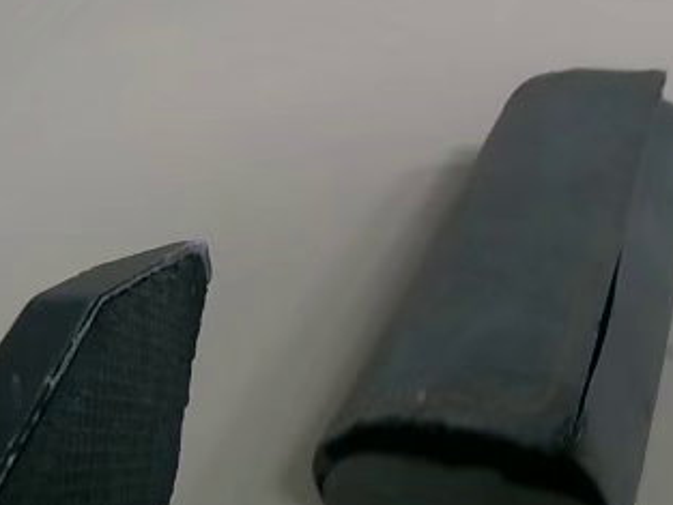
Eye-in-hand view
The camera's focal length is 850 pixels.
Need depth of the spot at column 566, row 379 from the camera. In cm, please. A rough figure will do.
about 14 centimetres

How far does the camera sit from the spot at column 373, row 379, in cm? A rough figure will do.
about 16 centimetres

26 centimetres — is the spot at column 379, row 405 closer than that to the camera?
yep

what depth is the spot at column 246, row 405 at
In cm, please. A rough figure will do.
about 20 centimetres

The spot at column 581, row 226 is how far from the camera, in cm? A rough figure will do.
about 18 centimetres

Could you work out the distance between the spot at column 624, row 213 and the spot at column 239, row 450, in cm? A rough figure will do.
about 10 centimetres

